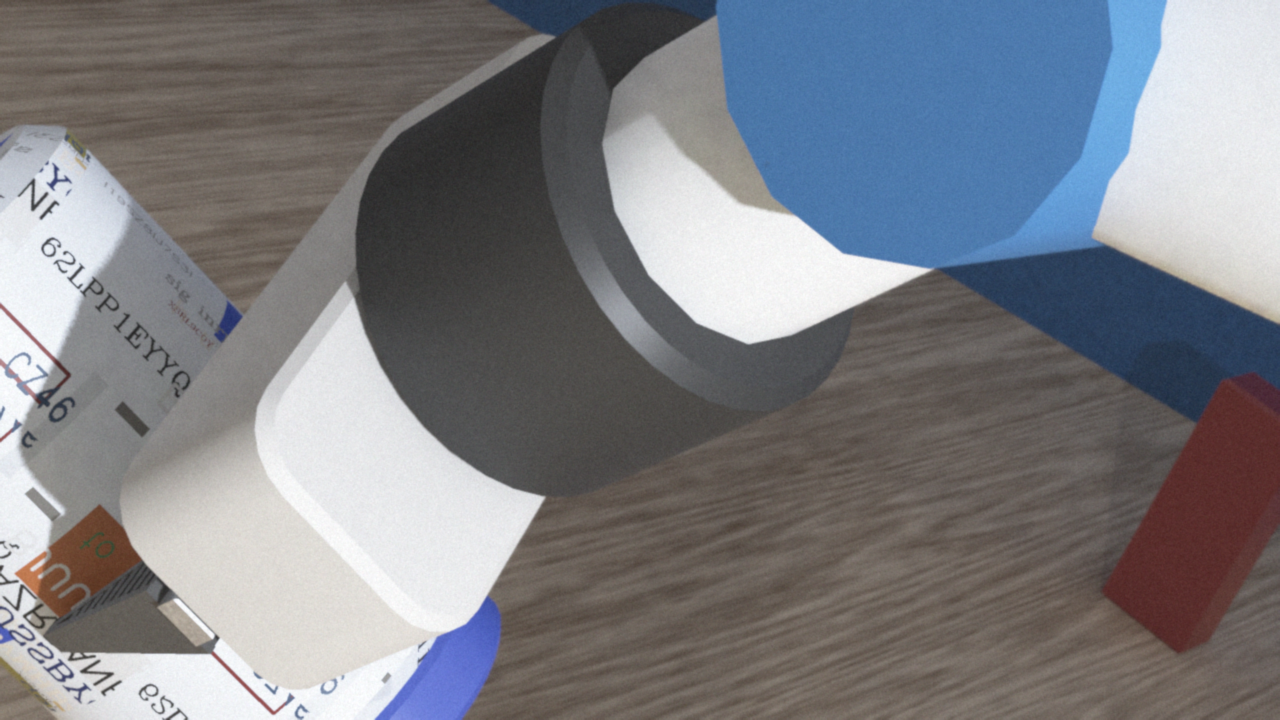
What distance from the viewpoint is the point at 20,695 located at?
6.329 feet

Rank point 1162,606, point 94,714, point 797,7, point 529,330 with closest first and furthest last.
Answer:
point 797,7, point 529,330, point 94,714, point 1162,606

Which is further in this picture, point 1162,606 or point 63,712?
point 1162,606

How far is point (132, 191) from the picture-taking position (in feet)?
8.671

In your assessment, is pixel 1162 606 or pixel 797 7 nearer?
pixel 797 7

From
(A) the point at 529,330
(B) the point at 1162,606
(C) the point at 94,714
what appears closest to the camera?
(A) the point at 529,330

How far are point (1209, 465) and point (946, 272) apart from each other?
71.1 cm

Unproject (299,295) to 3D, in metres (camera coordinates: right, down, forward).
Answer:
(-0.060, -0.011, 0.472)

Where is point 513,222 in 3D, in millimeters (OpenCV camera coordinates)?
(-20, -22, 425)

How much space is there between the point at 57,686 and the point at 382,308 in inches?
5.34

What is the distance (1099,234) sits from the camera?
38.2 cm

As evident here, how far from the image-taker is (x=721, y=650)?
7.679ft

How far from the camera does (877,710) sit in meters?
2.355

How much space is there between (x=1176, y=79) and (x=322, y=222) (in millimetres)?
201

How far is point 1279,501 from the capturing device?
258.8cm

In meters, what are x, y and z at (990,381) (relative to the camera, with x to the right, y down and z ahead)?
(0.400, 0.025, 3.042)

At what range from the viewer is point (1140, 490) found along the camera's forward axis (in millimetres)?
2948

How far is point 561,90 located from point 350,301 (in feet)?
0.184

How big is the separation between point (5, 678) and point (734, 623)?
27.82 inches

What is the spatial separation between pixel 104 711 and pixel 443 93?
0.141 metres

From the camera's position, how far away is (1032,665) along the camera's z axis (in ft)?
8.292

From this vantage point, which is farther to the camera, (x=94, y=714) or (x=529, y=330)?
(x=94, y=714)

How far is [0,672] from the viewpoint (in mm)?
1942
